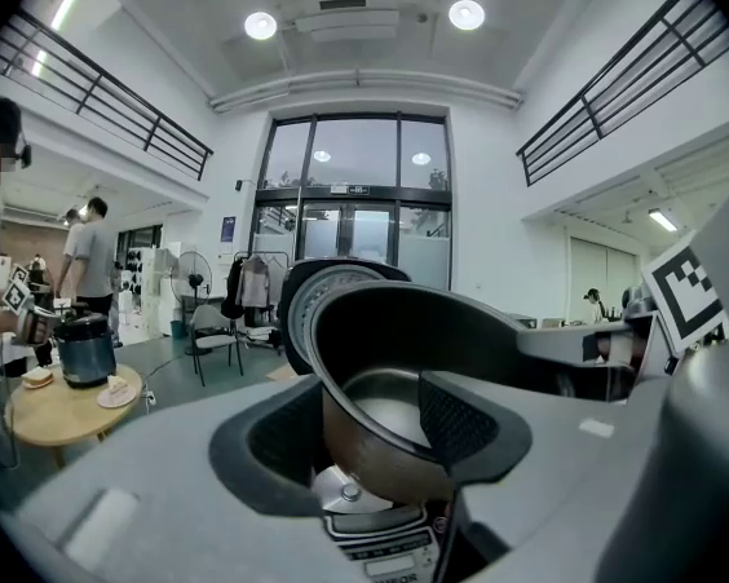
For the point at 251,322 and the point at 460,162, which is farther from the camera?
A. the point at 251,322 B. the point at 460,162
A. the point at 251,322
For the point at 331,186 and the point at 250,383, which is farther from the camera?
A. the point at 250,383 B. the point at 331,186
B. the point at 331,186
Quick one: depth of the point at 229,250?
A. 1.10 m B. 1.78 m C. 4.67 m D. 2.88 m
D. 2.88 m
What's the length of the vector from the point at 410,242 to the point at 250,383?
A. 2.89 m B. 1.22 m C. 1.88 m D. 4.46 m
A. 2.89 m
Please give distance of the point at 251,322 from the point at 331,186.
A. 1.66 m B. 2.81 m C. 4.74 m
B. 2.81 m
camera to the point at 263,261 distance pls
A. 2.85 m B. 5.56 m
A. 2.85 m
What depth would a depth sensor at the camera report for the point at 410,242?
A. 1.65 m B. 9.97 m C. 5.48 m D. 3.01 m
D. 3.01 m
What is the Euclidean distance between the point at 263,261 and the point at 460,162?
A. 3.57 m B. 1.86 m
A. 3.57 m
